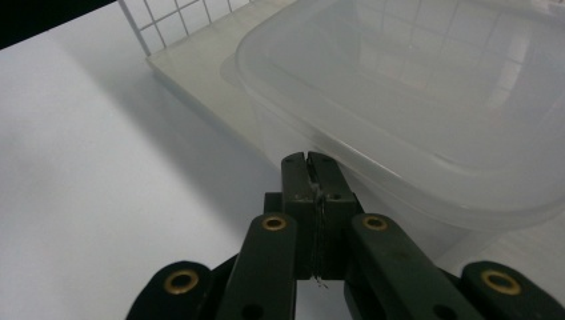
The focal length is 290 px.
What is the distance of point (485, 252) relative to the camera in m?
0.127

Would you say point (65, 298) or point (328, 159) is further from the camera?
point (65, 298)

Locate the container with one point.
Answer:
[427,100]

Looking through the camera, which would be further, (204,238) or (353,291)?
(204,238)

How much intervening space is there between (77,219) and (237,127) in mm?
113

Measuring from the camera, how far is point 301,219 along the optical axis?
3.11 inches

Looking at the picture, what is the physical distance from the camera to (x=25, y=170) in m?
0.203

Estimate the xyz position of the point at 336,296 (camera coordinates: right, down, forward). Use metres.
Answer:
(0.026, 0.065, 0.136)

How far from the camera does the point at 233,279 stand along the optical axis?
54mm

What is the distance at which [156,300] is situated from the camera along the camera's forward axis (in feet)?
0.172

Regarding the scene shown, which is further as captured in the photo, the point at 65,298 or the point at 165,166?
the point at 165,166

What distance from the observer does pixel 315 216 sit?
0.079 m

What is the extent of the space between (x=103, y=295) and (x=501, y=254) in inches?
7.56

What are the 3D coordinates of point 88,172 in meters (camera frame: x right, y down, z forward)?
(-0.132, 0.009, 0.197)

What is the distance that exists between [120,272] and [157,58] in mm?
174

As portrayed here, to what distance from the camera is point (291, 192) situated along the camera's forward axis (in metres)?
0.082

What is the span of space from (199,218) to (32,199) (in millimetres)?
117

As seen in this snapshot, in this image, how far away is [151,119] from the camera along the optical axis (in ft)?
0.724
